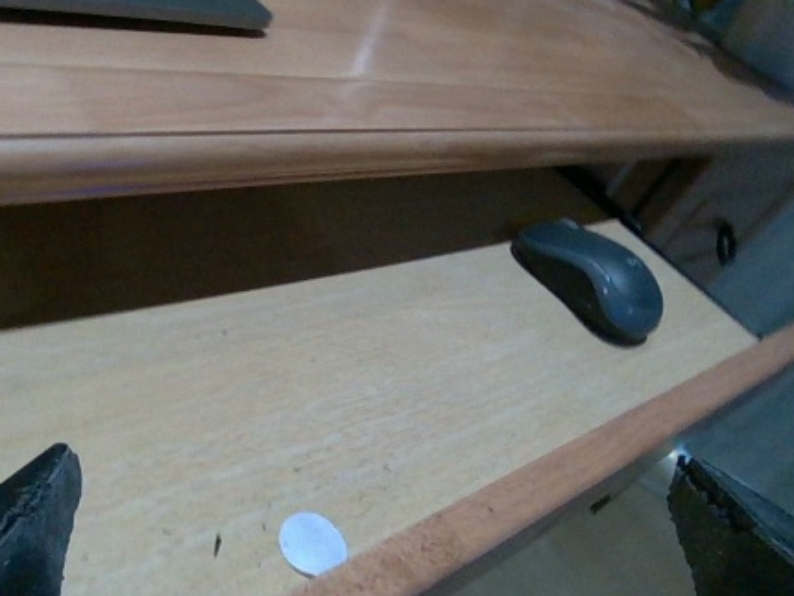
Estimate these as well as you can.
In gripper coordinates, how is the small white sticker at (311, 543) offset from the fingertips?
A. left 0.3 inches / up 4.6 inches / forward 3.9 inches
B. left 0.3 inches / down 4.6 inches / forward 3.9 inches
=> B. left 0.3 inches / down 4.6 inches / forward 3.9 inches
